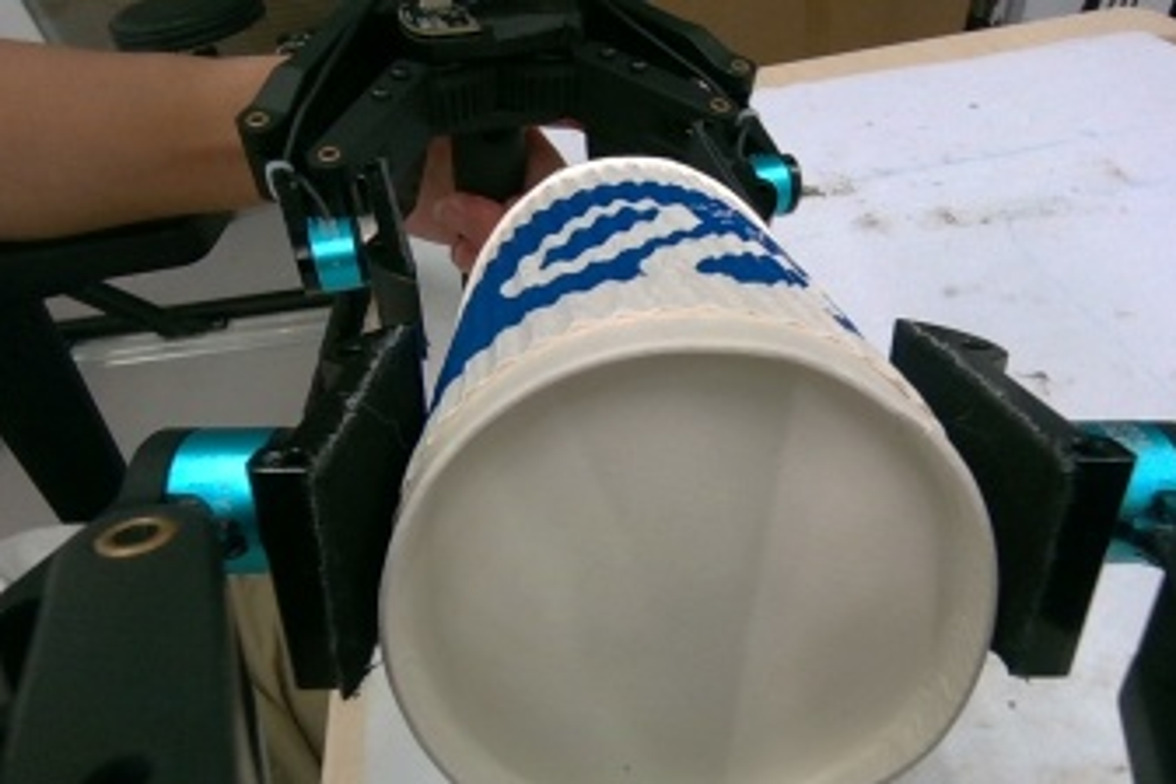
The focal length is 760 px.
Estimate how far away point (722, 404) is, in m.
0.070
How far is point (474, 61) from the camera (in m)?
0.201
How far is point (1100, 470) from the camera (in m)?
0.072
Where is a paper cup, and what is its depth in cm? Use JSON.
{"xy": [691, 572], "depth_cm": 7.5}
